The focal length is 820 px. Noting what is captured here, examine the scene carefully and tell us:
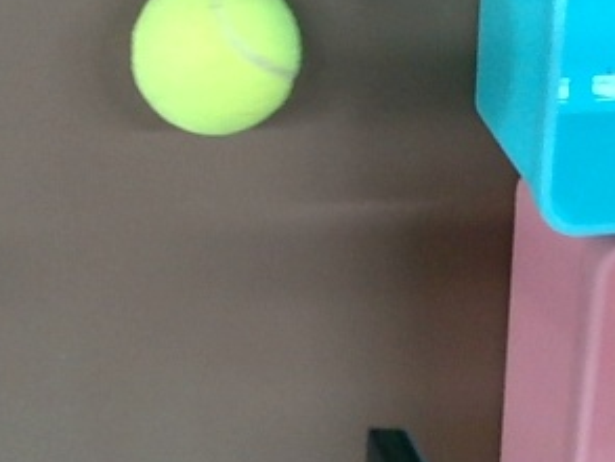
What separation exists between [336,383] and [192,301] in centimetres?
9.0

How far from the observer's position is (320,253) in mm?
406

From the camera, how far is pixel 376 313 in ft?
1.394

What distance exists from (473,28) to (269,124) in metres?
0.100

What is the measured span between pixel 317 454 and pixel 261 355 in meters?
0.071

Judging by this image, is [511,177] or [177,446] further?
[177,446]

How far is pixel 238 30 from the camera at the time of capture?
0.299 m

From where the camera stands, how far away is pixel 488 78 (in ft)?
1.153

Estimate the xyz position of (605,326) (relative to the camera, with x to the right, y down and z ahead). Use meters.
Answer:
(0.148, 0.047, 0.442)

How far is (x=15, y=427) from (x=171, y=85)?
226mm

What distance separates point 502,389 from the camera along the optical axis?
0.453 m

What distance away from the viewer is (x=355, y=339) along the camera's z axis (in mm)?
430

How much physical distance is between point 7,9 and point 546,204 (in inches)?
9.15

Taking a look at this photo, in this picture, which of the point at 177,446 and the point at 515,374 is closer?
the point at 515,374

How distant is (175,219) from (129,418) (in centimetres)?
11.9

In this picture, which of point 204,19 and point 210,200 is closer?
point 204,19

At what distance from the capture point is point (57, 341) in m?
0.409

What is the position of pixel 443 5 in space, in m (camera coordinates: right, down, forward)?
(0.059, -0.099, 0.361)

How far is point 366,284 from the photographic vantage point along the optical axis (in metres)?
0.417

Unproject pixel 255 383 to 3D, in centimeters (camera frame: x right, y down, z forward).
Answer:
(-2.9, 7.9, 43.4)

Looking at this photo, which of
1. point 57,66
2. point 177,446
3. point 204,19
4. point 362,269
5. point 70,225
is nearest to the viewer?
point 204,19

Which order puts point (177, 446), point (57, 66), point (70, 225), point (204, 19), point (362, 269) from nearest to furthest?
point (204, 19), point (57, 66), point (70, 225), point (362, 269), point (177, 446)

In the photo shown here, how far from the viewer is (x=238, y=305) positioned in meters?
0.413
